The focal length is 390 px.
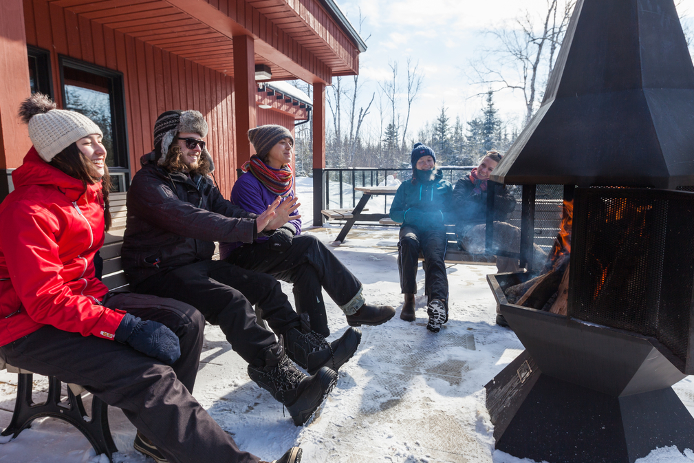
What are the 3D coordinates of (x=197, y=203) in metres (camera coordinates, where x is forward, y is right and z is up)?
(2.07, -0.80, 0.15)

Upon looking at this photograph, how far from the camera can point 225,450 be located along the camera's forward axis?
1235mm

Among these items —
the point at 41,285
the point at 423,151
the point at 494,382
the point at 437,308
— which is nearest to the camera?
the point at 41,285

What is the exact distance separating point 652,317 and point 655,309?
0.03 metres

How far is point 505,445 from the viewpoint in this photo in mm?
1585

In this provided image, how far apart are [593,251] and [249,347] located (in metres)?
1.42

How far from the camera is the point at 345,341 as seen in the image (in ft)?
6.66

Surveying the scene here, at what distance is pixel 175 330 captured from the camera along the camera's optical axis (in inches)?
59.6

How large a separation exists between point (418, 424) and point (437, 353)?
71 centimetres

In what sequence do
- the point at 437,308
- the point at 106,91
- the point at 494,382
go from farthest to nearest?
1. the point at 106,91
2. the point at 437,308
3. the point at 494,382

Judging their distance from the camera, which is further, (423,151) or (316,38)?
(316,38)

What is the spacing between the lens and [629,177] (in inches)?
54.2

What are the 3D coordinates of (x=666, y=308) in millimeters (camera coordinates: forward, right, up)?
(1263, 1012, -244)

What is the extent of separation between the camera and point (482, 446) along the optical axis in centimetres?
161

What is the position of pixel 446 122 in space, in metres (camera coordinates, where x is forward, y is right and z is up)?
(31.46, 8.03, 8.79)

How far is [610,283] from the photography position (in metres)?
1.41

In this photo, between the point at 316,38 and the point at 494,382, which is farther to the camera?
the point at 316,38

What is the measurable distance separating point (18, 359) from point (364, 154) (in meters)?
31.7

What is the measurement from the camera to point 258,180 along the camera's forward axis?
2.48 meters

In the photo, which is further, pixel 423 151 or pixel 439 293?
pixel 423 151

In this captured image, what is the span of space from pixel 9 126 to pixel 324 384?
7.10 feet

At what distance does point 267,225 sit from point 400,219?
163cm

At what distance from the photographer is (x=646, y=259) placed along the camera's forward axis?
134 centimetres
